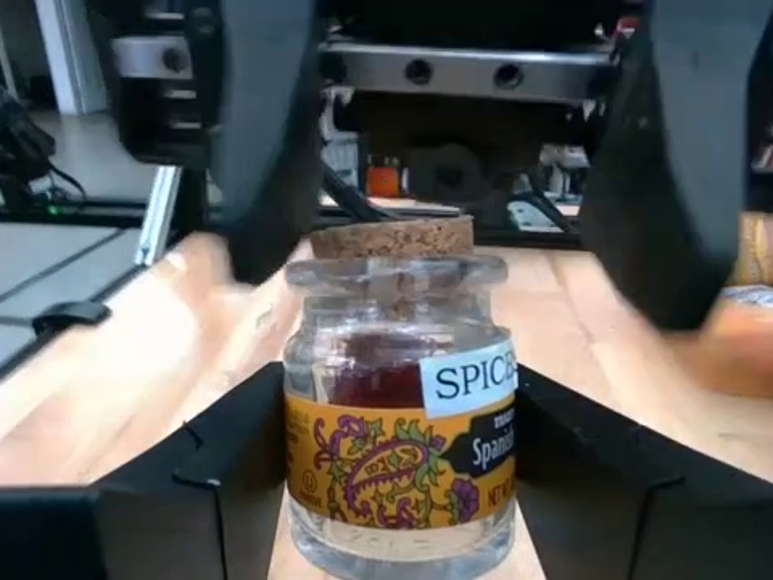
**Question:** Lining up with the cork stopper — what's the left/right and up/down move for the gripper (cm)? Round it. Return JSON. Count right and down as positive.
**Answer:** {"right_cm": 0, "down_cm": -3}

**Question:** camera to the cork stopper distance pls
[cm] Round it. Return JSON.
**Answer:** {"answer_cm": 9}

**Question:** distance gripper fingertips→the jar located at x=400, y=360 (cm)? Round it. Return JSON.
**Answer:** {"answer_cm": 3}

